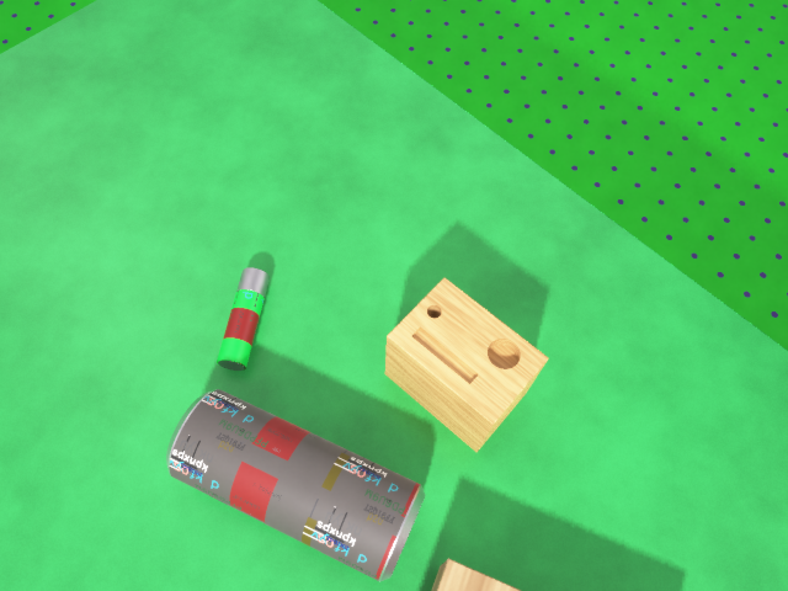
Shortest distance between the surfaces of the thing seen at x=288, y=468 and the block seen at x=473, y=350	4 cm
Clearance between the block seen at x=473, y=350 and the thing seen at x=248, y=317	9 cm
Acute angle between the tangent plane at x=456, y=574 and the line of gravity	90°
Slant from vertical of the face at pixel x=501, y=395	90°
